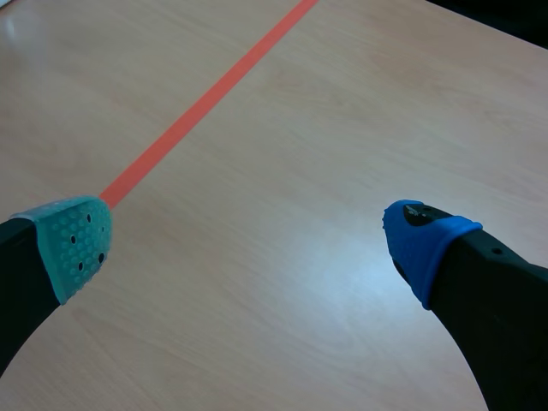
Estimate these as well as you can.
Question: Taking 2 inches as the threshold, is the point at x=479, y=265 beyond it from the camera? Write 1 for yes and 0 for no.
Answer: 1

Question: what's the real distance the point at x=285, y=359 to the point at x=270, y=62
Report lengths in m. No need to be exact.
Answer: 0.35

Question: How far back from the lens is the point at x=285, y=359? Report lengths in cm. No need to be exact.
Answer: 27

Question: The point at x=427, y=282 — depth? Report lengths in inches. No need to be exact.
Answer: 4

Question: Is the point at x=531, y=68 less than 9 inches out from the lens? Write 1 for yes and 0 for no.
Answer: 0

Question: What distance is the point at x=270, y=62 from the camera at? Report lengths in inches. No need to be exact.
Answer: 17

